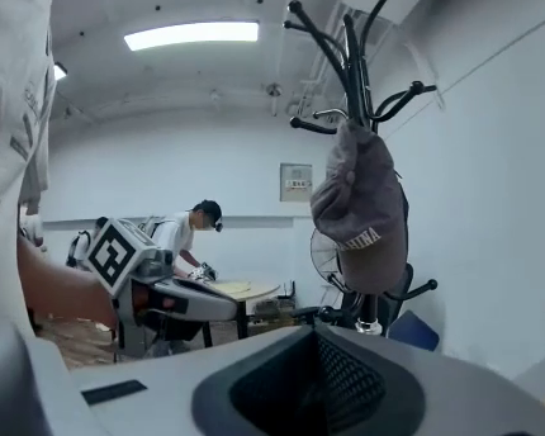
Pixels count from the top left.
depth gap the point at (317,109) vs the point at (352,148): 2.44 metres
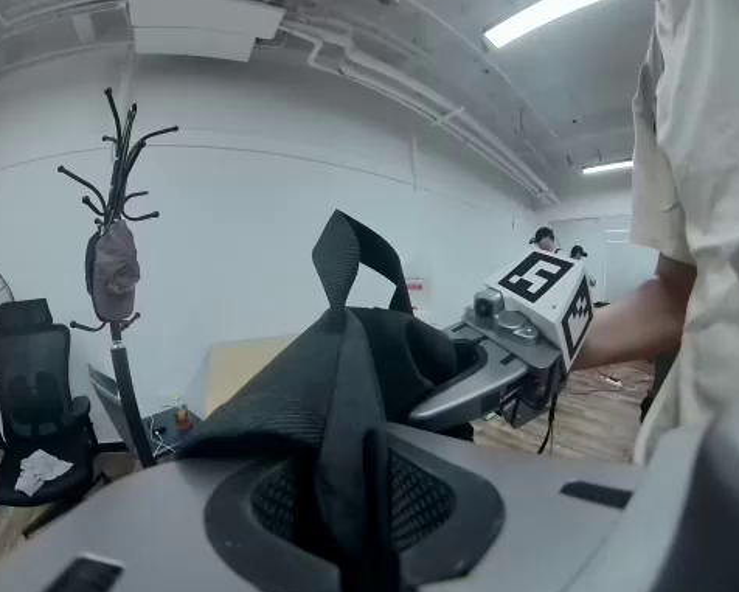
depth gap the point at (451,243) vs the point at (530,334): 2.53 metres
